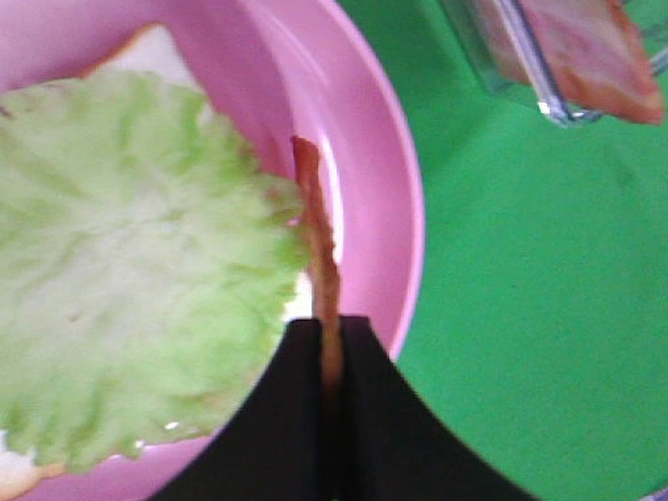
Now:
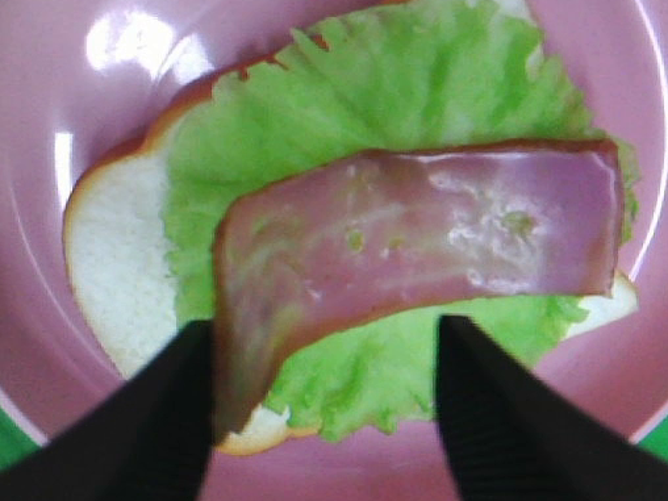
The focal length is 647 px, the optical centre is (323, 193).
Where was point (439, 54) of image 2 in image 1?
[121, 118]
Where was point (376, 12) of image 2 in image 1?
[56, 85]
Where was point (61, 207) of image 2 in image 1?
out of view
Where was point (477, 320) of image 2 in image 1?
[201, 341]
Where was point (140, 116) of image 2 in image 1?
out of view
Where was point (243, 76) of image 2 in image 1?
out of view
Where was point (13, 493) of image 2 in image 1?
on the gripper
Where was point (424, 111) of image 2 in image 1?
[115, 165]
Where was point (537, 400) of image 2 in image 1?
on the gripper
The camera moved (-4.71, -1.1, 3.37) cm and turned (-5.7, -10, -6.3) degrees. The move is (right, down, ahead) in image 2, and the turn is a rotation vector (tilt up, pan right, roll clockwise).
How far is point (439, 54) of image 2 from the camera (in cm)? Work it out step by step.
Same point in image 1: (121, 118)
Lens distortion: small
With the camera's turn undone = (121, 118) rotated by (5.7, 10, 6.3) degrees = (250, 40)
Disparity in x = 250 − 439 = -189 px
Pixels from centre = 250 − 323 = -73 px
Depth = (focal length × move right − pixels from centre × move ahead) / disparity = (647 × (-4.71) − (-73) × 3.37) / (-189) = (-3047.37 − (-246.01)) / (-189) = -2801.36 / (-189) = 14.8 cm
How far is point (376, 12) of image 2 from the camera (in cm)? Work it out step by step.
Same point in image 1: (56, 85)
Lens distortion: small
With the camera's turn undone = (56, 85) rotated by (5.7, 10, 6.3) degrees = (192, 3)
Disparity in x = 192 − 376 = -184 px
Pixels from centre = 192 − 323 = -131 px
Depth = (focal length × move right − pixels from centre × move ahead) / disparity = (647 × (-4.71) − (-131) × 3.37) / (-184) = (-3047.37 − (-441.47)) / (-184) = -2605.9 / (-184) = 14.2 cm
